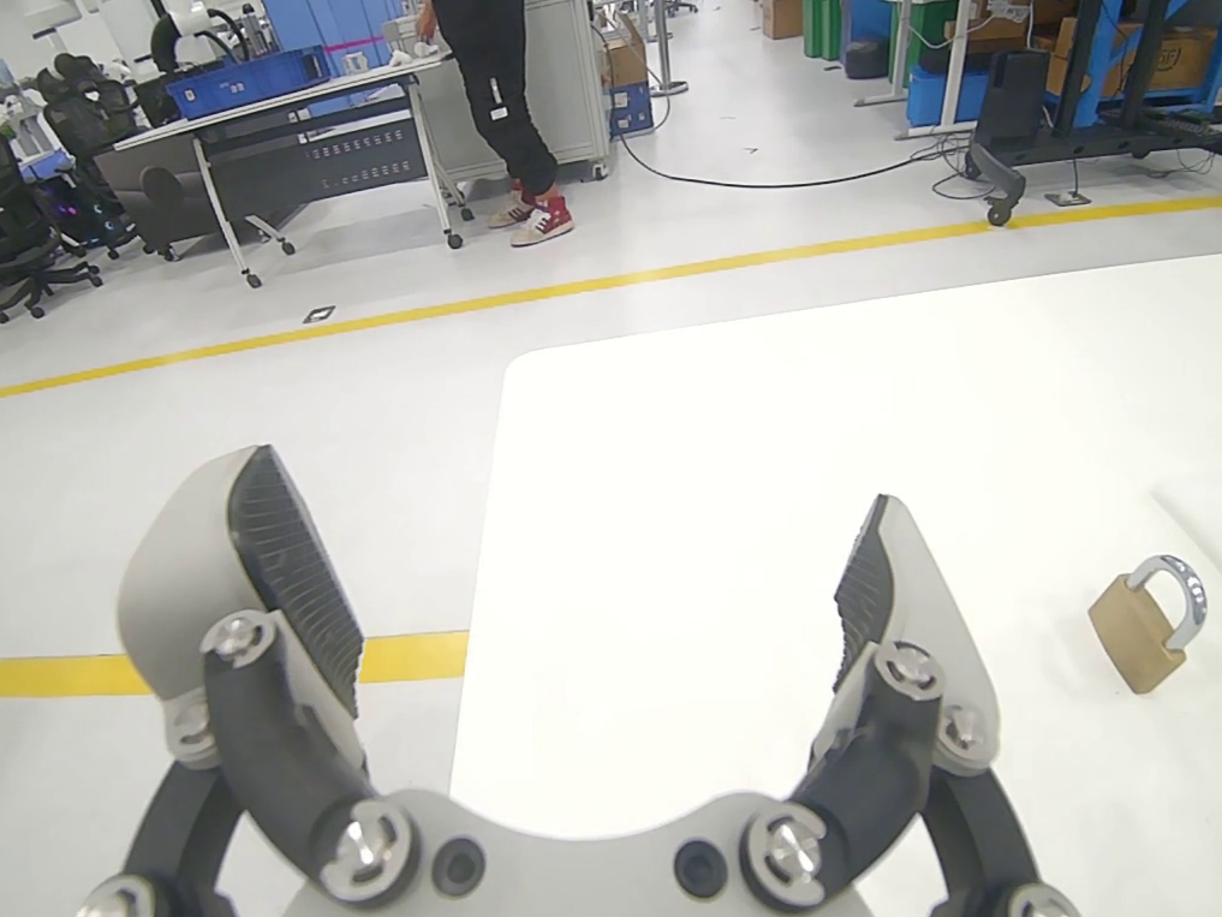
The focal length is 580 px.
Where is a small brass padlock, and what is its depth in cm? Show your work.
Pixel: (1130, 623)
Endpoints: (1125, 575), (1183, 662)
Apparent size = √((1183 - 1125)² + (662 - 575)²) = 105 px
Real size ≈ 4.2 cm
Distance from the camera = focal length · real size / apparent size = 580 · 4.2 / 105 = 23.2 cm
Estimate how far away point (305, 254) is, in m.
2.913
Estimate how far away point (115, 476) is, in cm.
185.0
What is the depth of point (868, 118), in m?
3.063
